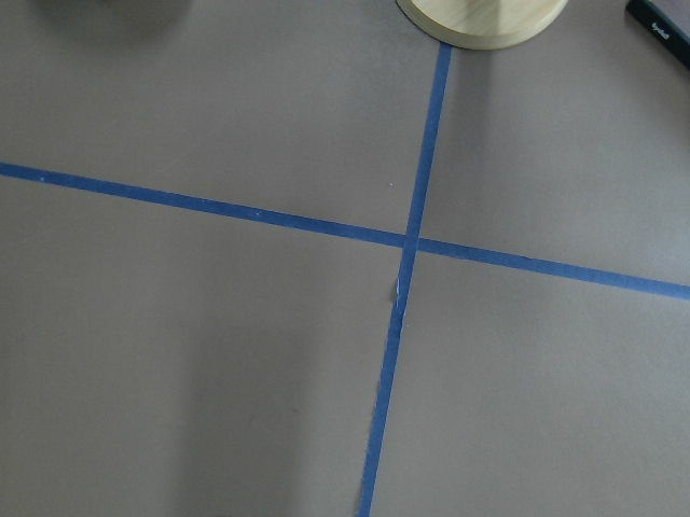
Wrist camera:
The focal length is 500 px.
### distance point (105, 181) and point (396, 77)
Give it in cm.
24cm.

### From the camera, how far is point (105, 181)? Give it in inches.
15in.

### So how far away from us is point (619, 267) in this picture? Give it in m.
0.37m.

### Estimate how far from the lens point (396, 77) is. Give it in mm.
385mm.

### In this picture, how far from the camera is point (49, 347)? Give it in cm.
37cm.

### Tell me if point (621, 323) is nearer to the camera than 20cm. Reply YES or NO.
NO.

